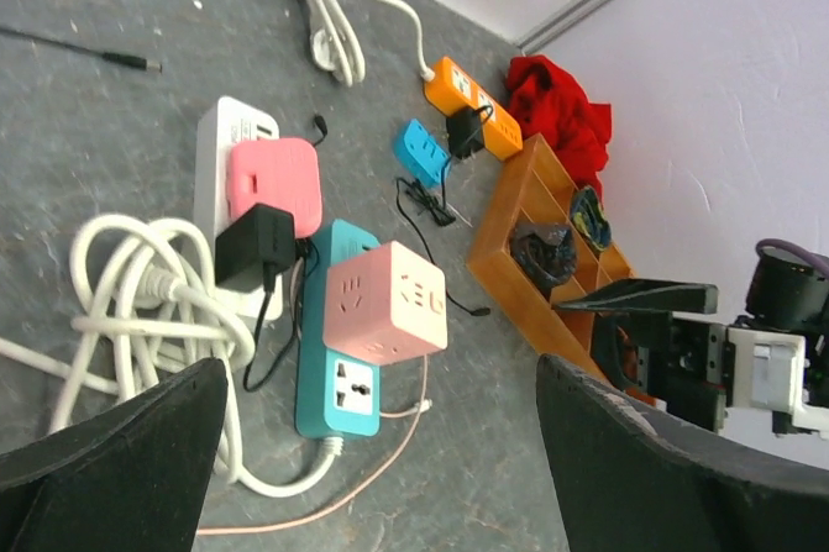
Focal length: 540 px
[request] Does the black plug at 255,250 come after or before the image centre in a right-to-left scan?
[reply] after
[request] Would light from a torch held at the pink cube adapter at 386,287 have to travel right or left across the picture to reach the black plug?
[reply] left
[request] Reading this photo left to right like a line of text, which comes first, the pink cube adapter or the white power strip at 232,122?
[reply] the white power strip
